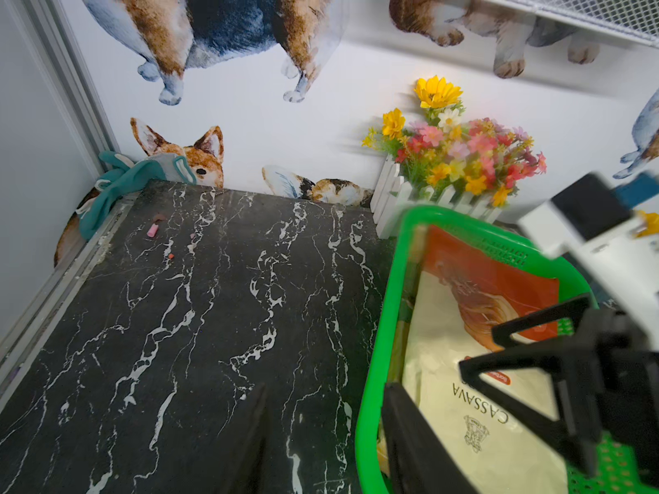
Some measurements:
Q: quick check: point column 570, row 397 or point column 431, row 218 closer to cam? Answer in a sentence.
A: Of point column 570, row 397 and point column 431, row 218, the one in front from the camera's view is point column 570, row 397.
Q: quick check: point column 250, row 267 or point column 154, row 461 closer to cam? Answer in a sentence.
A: Of point column 250, row 267 and point column 154, row 461, the one in front from the camera's view is point column 154, row 461.
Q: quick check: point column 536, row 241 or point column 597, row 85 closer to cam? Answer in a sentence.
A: Of point column 536, row 241 and point column 597, row 85, the one in front from the camera's view is point column 536, row 241.
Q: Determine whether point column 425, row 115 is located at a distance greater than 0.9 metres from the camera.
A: no
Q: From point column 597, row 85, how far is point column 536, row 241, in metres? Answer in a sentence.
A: Taking depth into account, point column 597, row 85 and point column 536, row 241 are 0.435 metres apart.
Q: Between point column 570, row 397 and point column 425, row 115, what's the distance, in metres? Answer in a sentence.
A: The distance from point column 570, row 397 to point column 425, row 115 is 0.406 metres.
